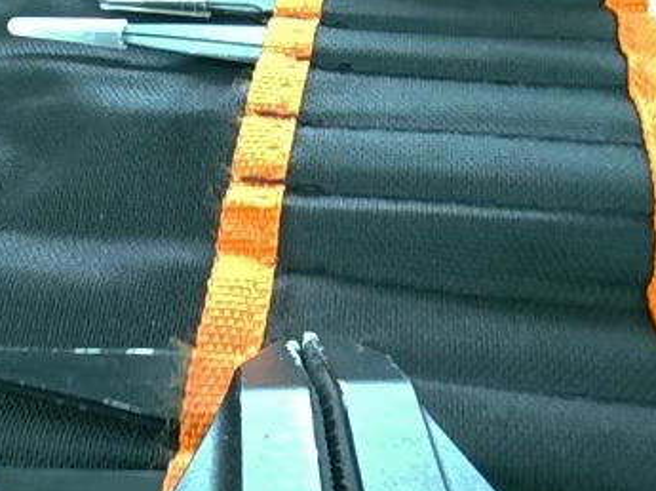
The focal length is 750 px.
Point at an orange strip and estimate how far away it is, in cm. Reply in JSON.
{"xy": [238, 286], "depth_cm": 11.7}
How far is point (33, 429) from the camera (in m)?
0.107
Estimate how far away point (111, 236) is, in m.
0.127
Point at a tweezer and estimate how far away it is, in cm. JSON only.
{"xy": [213, 40], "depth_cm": 15.3}
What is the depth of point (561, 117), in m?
0.133
